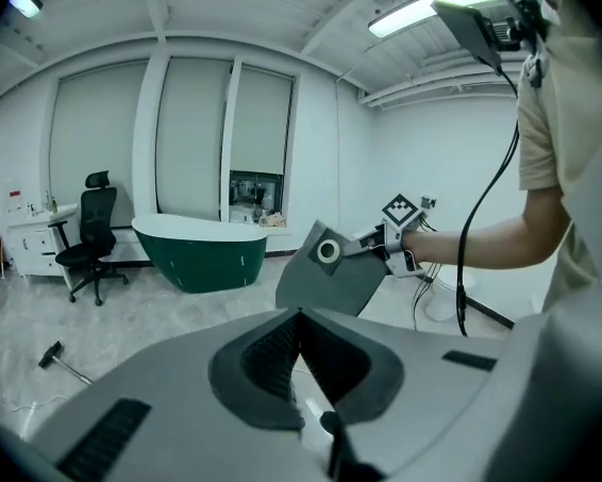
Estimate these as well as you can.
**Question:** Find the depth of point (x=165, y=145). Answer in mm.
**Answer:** 1316 mm, roughly.

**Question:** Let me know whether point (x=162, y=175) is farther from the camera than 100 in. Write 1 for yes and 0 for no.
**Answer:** 0

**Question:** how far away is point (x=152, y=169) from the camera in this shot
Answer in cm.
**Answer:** About 130.0 cm.

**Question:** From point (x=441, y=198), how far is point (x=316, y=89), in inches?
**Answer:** Roughly 87.1 in in a straight line.

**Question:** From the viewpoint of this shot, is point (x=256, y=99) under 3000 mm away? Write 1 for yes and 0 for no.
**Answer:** 1

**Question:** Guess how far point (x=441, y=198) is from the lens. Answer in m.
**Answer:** Depth: 1.641 m.

